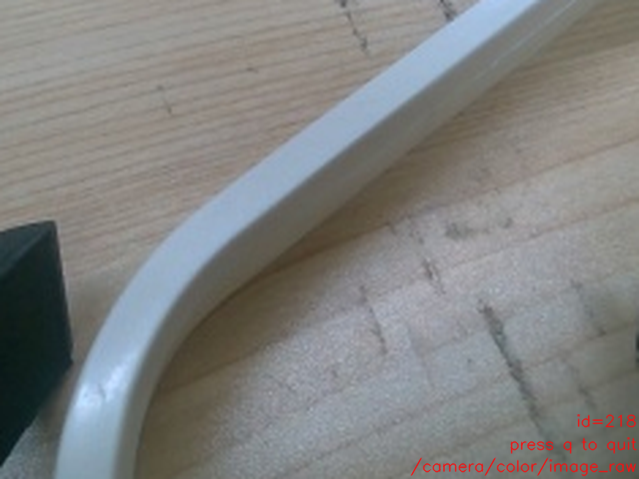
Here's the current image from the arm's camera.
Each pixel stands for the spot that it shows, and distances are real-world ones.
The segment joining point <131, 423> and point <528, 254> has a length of 72 mm.
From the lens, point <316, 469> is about 91 mm away.
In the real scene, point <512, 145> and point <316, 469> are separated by 70 mm, point to point.
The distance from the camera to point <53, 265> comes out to 81 mm.
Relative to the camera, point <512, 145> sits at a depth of 116 mm.
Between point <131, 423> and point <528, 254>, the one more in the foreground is point <131, 423>.
